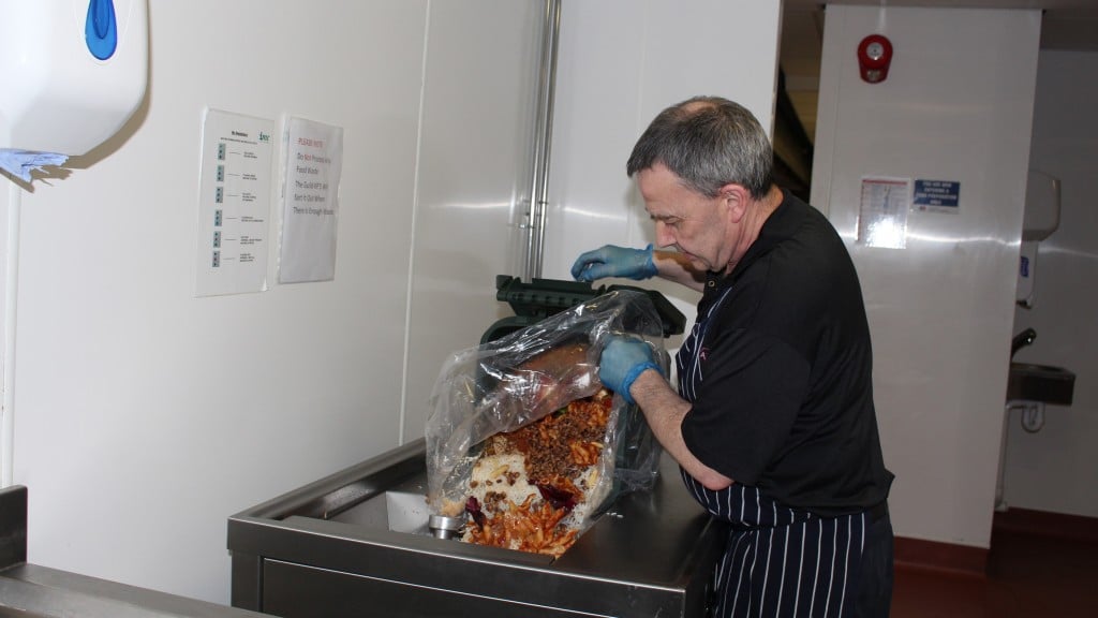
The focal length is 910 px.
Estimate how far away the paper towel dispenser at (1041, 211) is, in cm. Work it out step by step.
Opposite edges: (1045, 173), (1039, 241)
Real size ≈ 33.1 cm
Size in pixels = √((1045 − 1039)² + (241 − 173)²) = 68 px
Distance = focal length × real size ÷ size in pixels = 910 × 33.1 ÷ 68 = 443.0 cm
